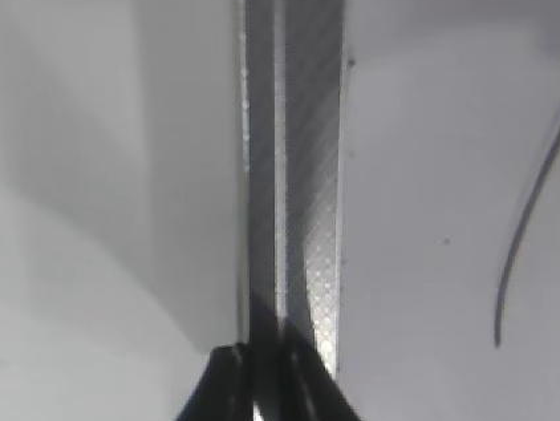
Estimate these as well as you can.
Measured from the camera, the closer of the surface at (400, 21) and the surface at (60, 254) is the surface at (400, 21).
The surface at (1, 222) appears at a camera distance of 5in.
From the lens, the surface at (406, 381) is about 5in away.
The estimated depth of the surface at (467, 124) from the camera is 4in.
The z-distance from the camera to the surface at (361, 7) is 4in.
The distance between the lens and the surface at (142, 3) is 4in.
The real-world distance between the surface at (406, 381) and the surface at (60, 254) is approximately 3in.
A straight line from the surface at (467, 124) to the surface at (1, 222) would be 4in long.
